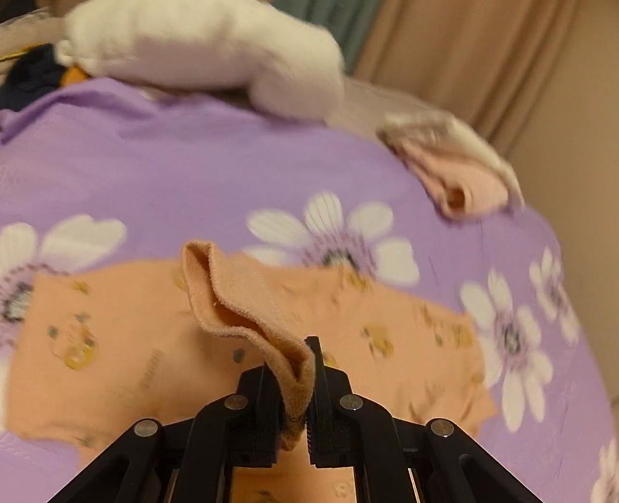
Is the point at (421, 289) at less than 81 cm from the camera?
yes
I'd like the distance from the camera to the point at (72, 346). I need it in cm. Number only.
16.0
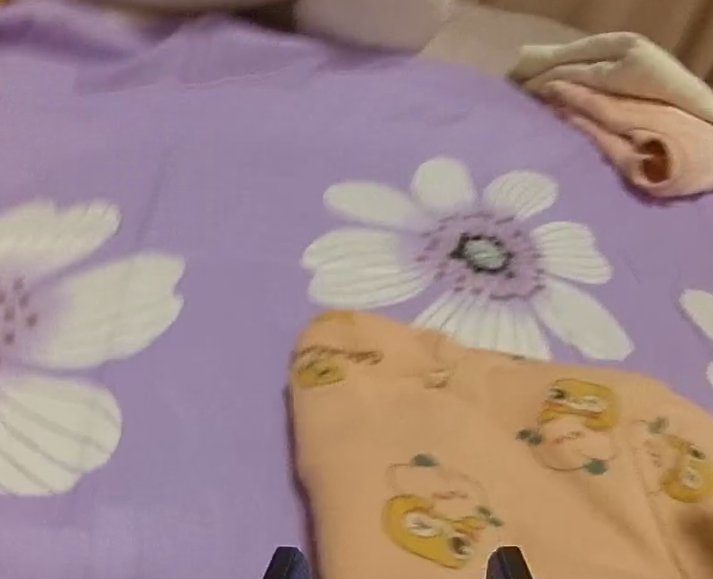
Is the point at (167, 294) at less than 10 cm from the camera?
no
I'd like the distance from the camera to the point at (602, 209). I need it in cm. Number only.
47.0
